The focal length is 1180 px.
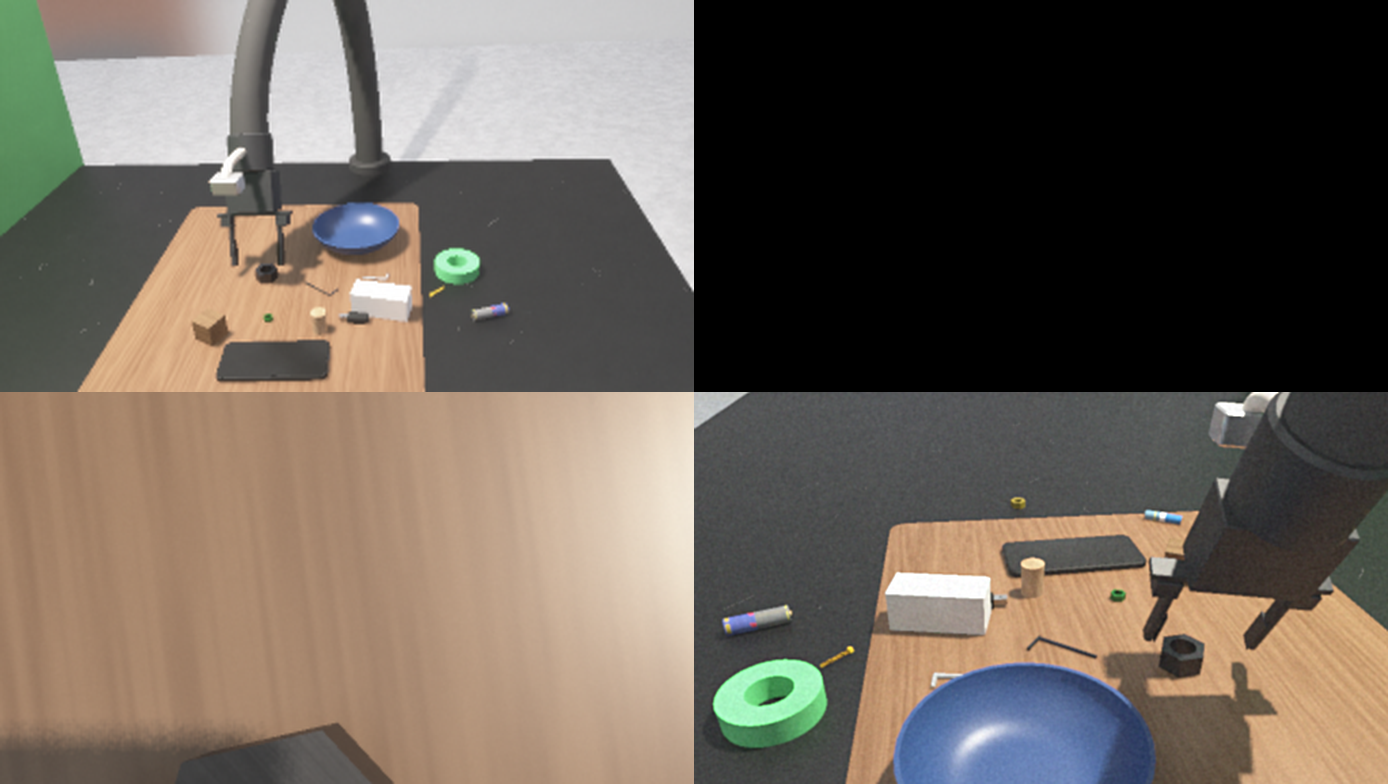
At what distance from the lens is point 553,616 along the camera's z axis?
0.163m

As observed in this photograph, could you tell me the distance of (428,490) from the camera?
0.166 metres

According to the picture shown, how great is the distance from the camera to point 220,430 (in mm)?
170

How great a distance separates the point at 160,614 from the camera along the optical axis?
0.169 metres

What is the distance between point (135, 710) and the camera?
16.9 centimetres

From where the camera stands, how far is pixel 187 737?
168mm

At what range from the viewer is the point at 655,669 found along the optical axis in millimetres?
161

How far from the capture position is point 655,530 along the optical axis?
0.532ft

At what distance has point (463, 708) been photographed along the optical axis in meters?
0.164
